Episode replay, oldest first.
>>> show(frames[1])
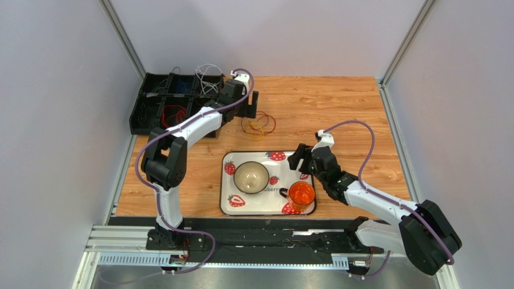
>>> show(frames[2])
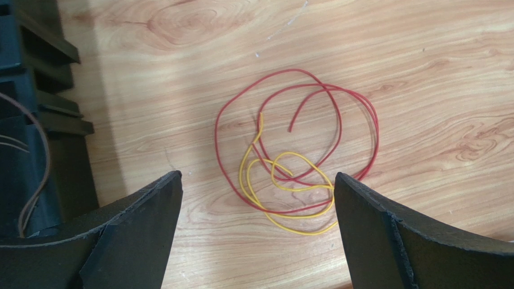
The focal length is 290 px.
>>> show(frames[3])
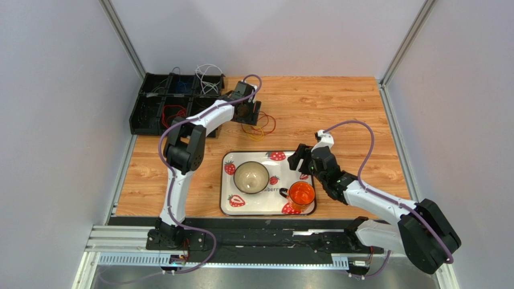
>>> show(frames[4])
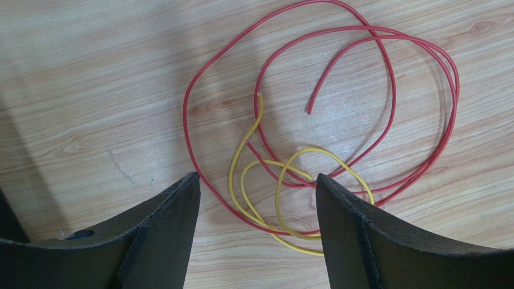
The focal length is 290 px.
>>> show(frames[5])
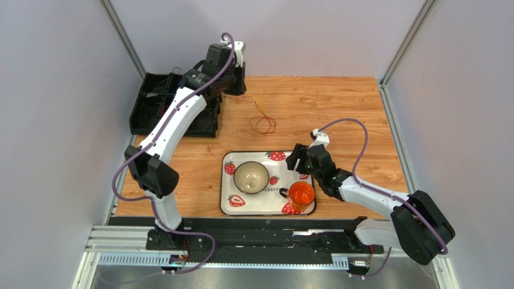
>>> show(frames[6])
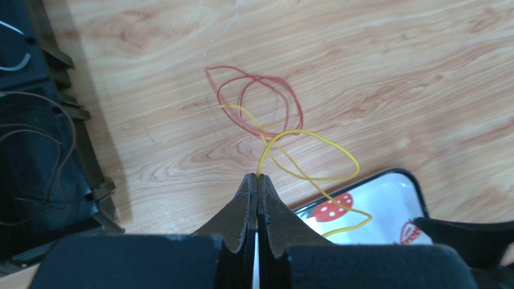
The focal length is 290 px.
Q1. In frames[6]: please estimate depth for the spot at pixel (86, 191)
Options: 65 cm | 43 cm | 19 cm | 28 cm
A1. 28 cm

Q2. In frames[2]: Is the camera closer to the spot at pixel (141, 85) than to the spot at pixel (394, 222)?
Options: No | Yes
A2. No

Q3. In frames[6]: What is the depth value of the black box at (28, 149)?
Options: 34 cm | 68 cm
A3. 34 cm

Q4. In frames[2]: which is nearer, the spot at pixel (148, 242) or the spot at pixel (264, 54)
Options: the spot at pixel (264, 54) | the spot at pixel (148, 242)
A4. the spot at pixel (148, 242)

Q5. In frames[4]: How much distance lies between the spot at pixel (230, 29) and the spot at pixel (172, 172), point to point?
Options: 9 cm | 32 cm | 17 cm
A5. 9 cm

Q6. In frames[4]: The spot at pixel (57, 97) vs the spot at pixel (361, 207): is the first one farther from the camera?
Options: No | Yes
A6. Yes

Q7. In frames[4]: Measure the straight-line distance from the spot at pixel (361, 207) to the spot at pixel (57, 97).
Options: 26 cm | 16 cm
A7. 16 cm

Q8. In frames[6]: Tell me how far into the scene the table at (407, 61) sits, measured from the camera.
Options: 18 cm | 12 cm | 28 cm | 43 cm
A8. 43 cm

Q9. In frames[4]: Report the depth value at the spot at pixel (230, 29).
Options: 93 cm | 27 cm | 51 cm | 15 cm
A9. 15 cm

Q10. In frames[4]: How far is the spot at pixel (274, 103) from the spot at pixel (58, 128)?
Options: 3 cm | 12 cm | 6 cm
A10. 12 cm

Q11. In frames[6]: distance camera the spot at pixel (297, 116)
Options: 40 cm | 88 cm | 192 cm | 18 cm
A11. 40 cm

